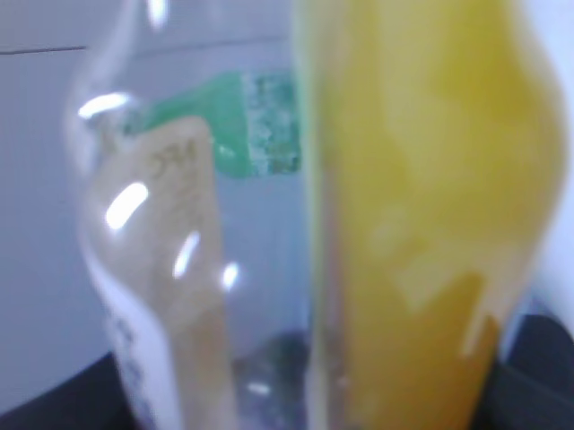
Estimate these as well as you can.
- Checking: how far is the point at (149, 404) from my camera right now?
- 7.5 centimeters
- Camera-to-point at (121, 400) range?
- 6.8 centimeters
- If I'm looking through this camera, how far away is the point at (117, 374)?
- 7.7 centimeters
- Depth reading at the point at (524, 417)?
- 6.3 centimeters
